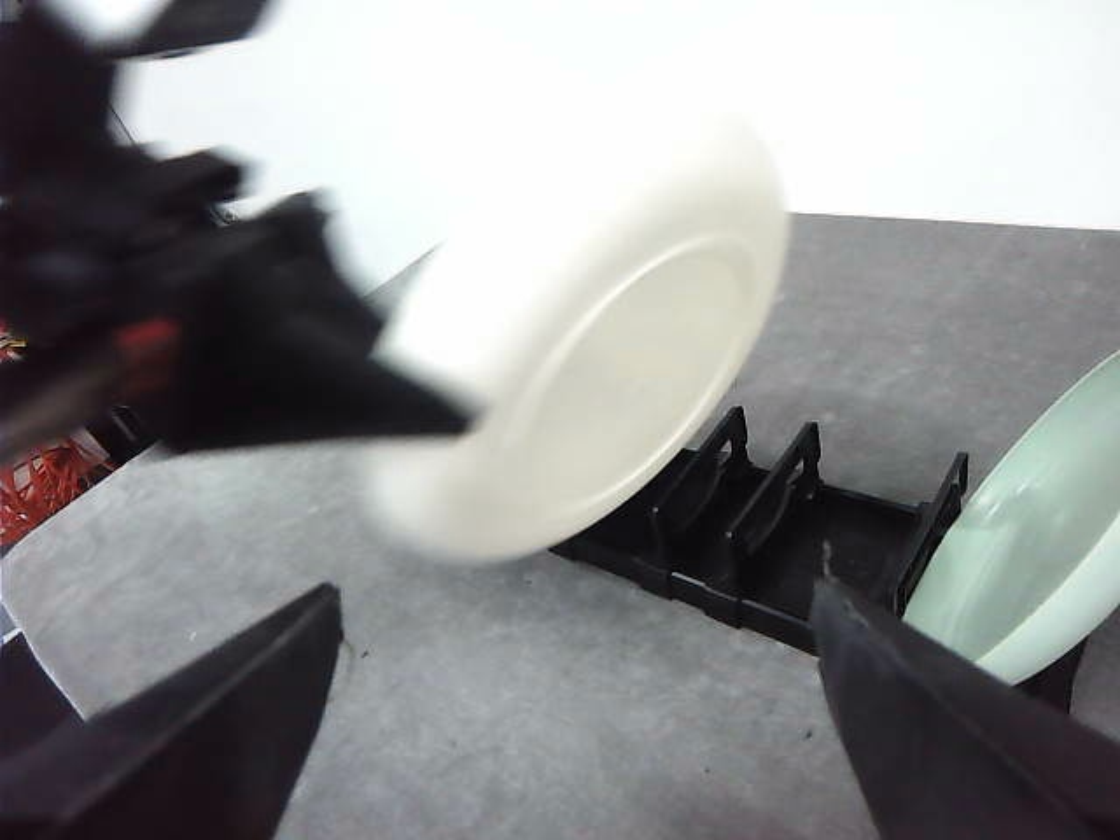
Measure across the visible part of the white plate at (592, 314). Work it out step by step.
Physical size ≈ 19.1 cm
Opposite edges: (390, 527), (757, 142)
Apparent size = sqrt((757 - 390)^2 + (527 - 142)^2) = 532 px
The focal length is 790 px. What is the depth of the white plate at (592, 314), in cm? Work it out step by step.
Depth = focal length * physical size / apparent size = 790 * 19.1 / 532 = 28.4 cm
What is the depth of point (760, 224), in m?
0.30
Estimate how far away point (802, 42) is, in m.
0.74
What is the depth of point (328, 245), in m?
0.26
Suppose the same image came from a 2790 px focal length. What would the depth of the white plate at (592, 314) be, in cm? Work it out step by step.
Depth = focal length * physical size / apparent size = 2790 * 19.1 / 532 = 100.2 cm
